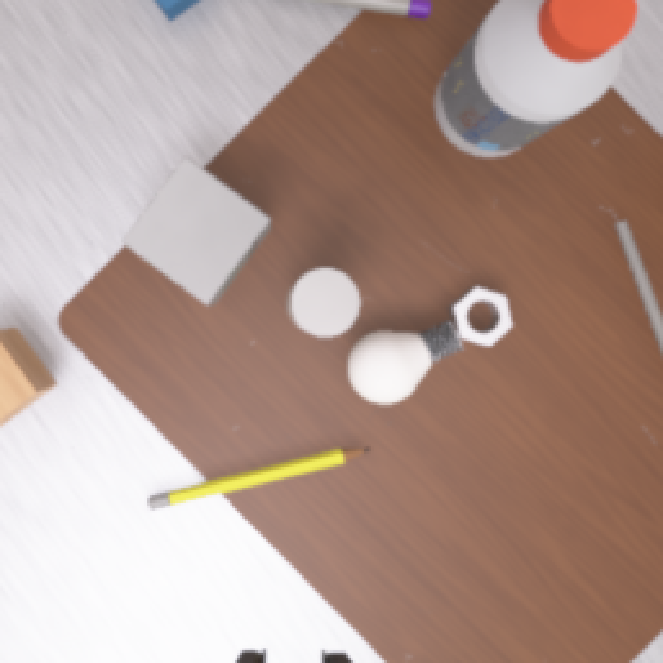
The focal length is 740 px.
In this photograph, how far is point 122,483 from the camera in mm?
374

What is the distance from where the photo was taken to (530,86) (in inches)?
11.51

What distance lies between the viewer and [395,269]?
0.38 metres

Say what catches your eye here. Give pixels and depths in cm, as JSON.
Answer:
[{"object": "pencil", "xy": [251, 478], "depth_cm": 37.3}, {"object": "nut", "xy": [491, 328], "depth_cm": 38.1}, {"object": "block", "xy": [197, 230], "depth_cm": 32.6}, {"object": "cylinder", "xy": [323, 303], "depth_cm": 31.7}, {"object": "bottle", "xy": [535, 60], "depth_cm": 28.4}, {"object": "bulb", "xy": [398, 359], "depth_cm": 35.1}]

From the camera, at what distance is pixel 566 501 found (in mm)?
395

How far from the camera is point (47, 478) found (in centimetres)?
37.0
